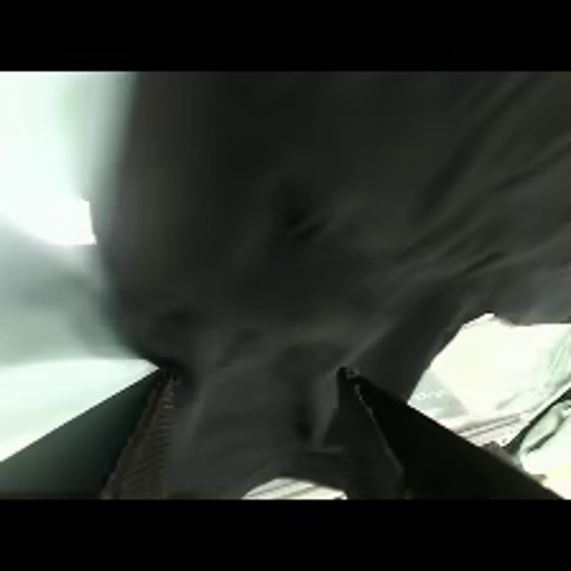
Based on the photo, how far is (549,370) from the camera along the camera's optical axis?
0.522m

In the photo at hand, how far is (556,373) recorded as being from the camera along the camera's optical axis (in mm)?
551

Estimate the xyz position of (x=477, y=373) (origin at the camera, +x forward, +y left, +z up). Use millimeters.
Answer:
(404, -140, -52)

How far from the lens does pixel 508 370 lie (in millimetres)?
442

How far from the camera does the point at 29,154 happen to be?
0.109 meters

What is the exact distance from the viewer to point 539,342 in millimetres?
427

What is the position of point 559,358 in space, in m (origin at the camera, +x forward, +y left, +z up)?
(0.506, -0.242, -0.052)

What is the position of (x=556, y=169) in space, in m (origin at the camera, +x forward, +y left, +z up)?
(0.232, -0.110, 0.048)

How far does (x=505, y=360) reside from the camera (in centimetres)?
41.8

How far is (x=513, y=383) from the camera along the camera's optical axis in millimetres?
485

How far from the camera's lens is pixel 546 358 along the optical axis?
0.480 meters

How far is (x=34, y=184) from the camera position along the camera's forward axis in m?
0.115
